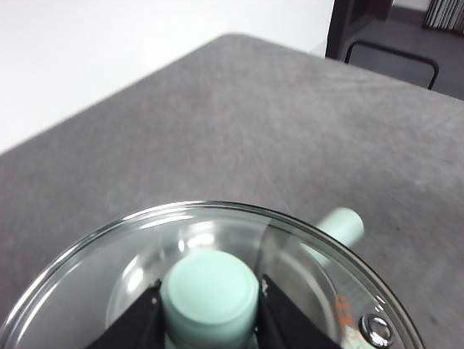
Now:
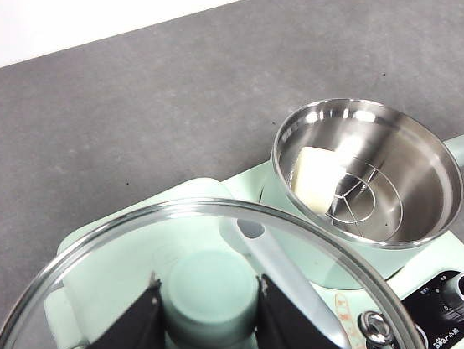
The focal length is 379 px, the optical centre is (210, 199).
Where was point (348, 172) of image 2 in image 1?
hidden
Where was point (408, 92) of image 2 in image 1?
[270, 164]
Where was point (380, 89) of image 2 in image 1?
[242, 169]
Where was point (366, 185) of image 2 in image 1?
hidden
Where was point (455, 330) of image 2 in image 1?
out of view
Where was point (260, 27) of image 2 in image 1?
[104, 136]
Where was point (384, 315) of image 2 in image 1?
moved
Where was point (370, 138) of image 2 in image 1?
hidden
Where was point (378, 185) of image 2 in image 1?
hidden
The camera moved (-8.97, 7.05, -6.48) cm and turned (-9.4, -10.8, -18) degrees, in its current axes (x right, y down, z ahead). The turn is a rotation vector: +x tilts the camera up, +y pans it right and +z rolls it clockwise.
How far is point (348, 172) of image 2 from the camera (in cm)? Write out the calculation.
In image 1: hidden, so can't triangulate
Depth ≈ 39.3 cm
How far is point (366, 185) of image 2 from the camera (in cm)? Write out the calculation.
In image 1: hidden, so can't triangulate
Depth ≈ 39.0 cm
